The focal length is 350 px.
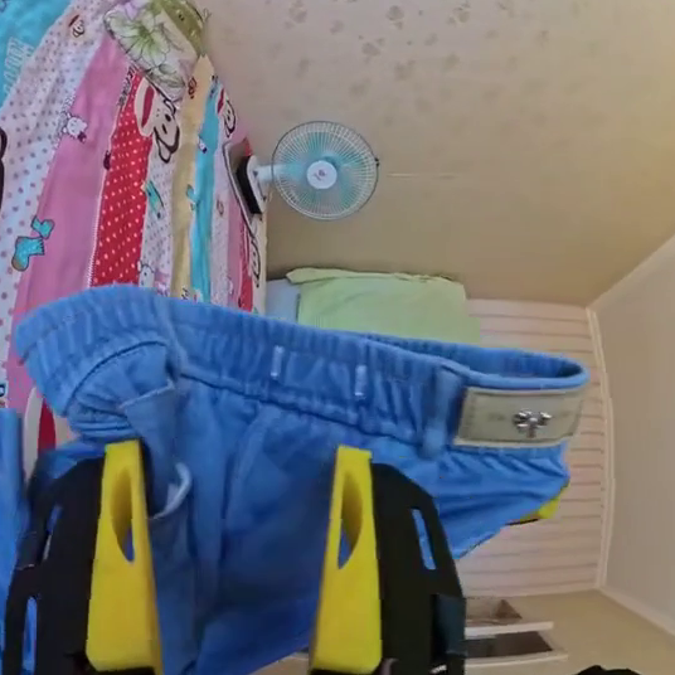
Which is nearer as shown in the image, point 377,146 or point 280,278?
point 377,146

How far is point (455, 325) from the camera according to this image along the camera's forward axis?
2.191m

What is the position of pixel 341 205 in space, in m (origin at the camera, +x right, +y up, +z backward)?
(0.031, 0.456, -1.243)

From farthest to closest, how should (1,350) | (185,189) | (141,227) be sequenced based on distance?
1. (185,189)
2. (141,227)
3. (1,350)

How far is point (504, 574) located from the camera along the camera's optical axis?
6.464ft

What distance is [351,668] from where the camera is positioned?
1.87 inches

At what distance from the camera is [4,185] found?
261mm

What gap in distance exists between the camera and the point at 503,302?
2.587m

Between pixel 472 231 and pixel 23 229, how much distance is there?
1.955 meters

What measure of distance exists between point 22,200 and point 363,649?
47.2 centimetres

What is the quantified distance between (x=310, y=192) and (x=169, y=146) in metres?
0.593

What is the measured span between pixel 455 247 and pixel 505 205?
0.412 m

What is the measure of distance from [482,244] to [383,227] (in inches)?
22.98

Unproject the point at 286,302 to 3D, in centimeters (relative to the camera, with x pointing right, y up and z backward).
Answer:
(-29.9, 21.3, -218.5)

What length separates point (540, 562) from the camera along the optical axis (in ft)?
6.529

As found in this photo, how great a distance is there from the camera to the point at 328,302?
7.135 feet

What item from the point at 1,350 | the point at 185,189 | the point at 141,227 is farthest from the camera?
the point at 185,189

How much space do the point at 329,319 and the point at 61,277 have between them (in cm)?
181.8

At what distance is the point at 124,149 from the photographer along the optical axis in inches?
19.67

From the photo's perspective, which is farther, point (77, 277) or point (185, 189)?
point (185, 189)

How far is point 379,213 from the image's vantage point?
177.3 cm

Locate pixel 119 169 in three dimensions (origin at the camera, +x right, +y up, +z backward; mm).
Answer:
(-317, 295, -483)
